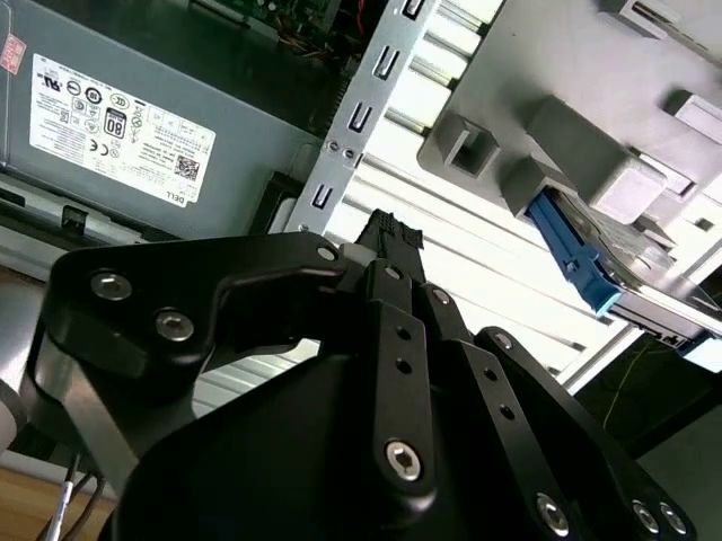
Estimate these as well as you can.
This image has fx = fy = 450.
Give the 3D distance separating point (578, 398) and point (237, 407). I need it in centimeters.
approx 180.9 centimeters
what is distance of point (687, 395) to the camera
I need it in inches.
62.8 inches.
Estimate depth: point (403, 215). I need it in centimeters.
Maybe 38.5 centimeters.
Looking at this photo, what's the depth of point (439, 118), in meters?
It's roughly 0.336 meters from the lens.
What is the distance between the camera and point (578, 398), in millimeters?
Maybe 1618 millimeters.
